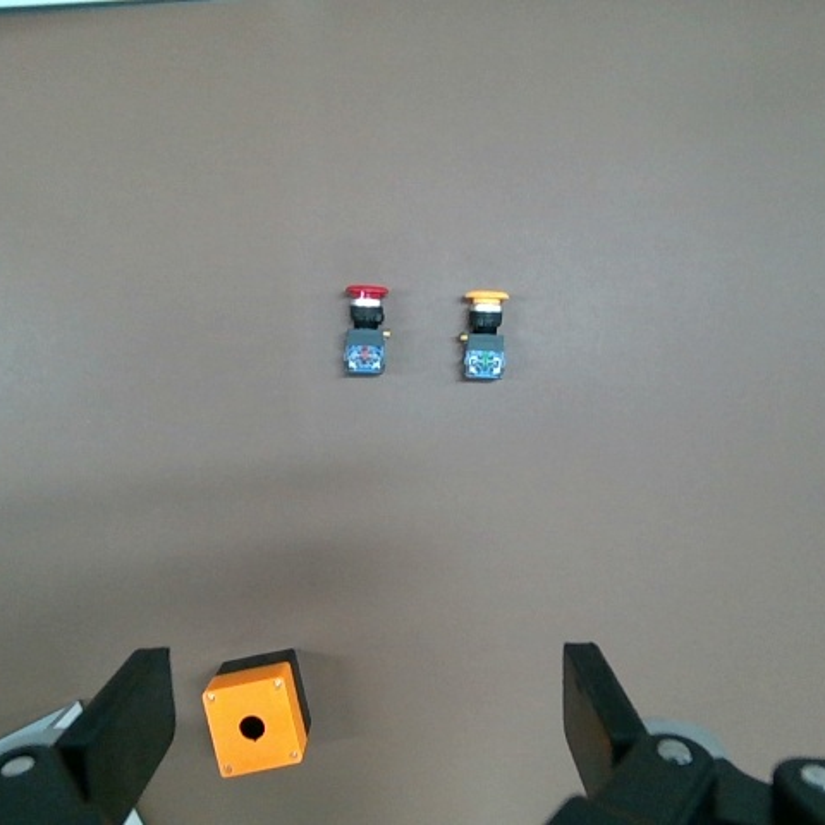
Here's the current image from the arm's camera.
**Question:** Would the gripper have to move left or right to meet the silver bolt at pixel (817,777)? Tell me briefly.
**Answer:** Looks like right.

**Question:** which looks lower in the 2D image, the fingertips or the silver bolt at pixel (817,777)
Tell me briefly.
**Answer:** The silver bolt at pixel (817,777) is lower in the 2D image.

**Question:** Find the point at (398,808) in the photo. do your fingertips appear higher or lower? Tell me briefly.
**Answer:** In the photo, the fingertips appear higher than the point at (398,808).

